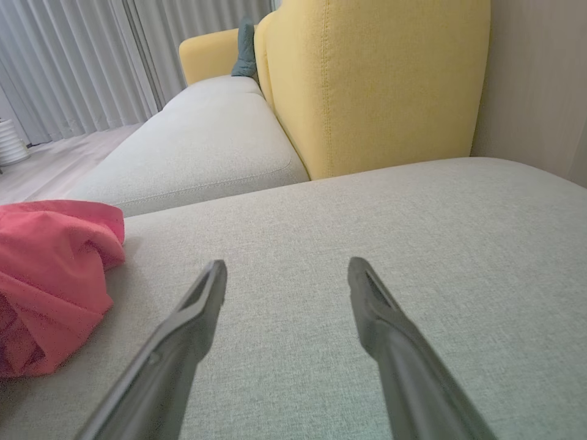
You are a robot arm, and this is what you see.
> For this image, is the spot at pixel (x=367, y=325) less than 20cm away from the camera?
yes
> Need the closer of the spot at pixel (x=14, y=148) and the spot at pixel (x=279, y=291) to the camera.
the spot at pixel (x=279, y=291)
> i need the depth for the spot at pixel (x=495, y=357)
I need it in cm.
~18.3cm
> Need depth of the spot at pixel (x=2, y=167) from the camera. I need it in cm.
~271.3cm
